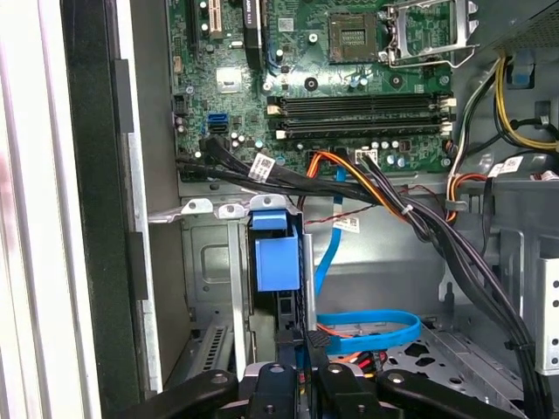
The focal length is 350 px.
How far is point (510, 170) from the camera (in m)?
0.235
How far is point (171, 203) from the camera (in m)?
0.283
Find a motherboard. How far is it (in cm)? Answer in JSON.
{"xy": [290, 78], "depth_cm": 30.0}
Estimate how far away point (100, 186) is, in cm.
14.9
